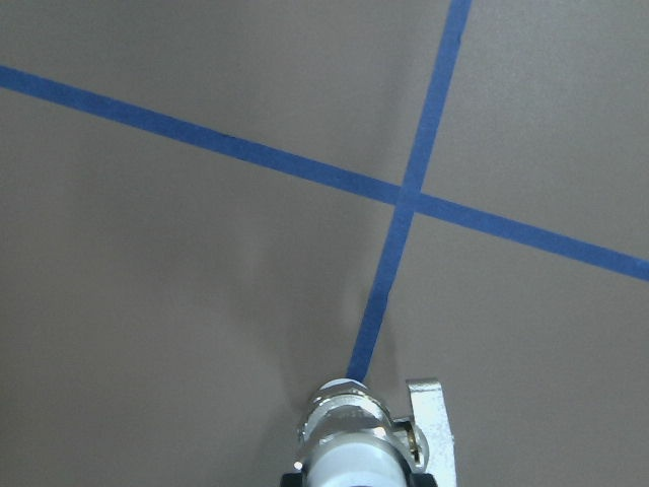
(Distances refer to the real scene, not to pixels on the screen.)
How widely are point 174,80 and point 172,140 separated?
0.096 feet

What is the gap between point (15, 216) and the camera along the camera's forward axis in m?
0.229

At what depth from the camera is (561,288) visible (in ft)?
0.791

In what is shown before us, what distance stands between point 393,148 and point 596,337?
5.63 inches

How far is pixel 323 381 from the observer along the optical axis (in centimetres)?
23.7

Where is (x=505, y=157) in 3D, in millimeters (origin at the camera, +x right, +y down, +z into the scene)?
(91, -44, 238)

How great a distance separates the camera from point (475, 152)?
237 millimetres

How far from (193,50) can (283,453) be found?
0.673 ft

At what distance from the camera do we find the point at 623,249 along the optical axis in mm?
242

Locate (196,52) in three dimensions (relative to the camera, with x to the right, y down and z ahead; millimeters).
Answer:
(-63, -95, 230)

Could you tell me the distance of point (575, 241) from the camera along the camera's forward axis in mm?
241

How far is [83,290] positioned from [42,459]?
0.087m

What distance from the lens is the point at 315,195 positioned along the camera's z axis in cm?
23.5

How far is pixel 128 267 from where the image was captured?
23.2cm

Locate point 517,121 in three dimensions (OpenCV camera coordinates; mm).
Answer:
(97, -63, 237)

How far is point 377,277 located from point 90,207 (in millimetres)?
146

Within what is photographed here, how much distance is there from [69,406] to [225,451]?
81 millimetres

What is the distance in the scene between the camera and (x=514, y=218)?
23.9 cm
